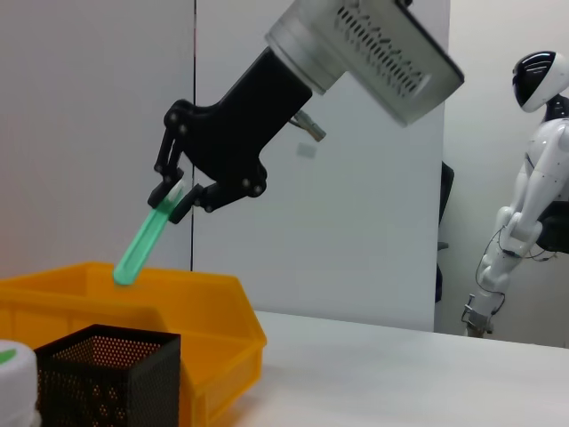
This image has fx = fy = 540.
distance from the surface at <130, 122> to the surface at <519, 177> - 161cm
3D dist the surface at <449, 227> to the surface at <452, 376> - 186cm
the surface at <130, 122> depth (from camera) - 74cm
real distance the surface at <393, 154> to the surface at <535, 333> - 178cm
farther-by the surface at <449, 227> vs the surface at <290, 318> - 155cm
